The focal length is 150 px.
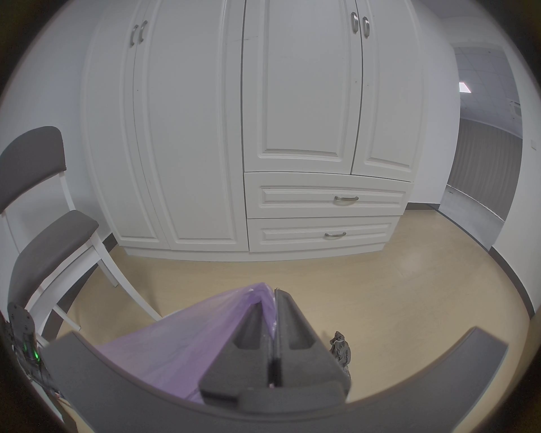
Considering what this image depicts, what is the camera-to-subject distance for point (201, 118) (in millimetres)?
380

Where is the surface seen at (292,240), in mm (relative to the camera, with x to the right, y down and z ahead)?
(97, 105, 651)

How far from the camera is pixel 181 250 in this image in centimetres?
65.4

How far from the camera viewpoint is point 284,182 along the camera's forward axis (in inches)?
19.89

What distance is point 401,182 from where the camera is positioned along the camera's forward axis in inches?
20.69

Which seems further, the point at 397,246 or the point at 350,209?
the point at 397,246

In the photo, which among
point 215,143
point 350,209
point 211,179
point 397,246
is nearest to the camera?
point 215,143

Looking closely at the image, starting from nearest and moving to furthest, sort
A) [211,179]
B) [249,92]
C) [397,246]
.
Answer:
[249,92] → [211,179] → [397,246]

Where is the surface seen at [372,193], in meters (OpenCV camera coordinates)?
(0.437, -0.101, 0.545)

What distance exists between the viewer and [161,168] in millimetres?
445

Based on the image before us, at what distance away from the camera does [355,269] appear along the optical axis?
66.1cm

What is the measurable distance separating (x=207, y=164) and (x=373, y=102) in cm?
63.1

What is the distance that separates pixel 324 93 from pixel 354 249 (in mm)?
736

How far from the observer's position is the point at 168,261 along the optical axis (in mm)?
679

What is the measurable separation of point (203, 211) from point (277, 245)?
0.352m

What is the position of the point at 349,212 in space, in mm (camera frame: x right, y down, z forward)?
(341, -17, 586)

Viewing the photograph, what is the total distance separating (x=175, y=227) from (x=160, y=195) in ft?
0.508

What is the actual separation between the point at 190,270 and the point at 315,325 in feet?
2.008

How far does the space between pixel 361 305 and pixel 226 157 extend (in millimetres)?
767

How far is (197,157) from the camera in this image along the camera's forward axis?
0.442m

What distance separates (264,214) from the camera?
1.859 feet

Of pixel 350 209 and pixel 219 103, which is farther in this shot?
pixel 350 209

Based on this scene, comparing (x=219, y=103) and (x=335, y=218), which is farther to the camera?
(x=335, y=218)
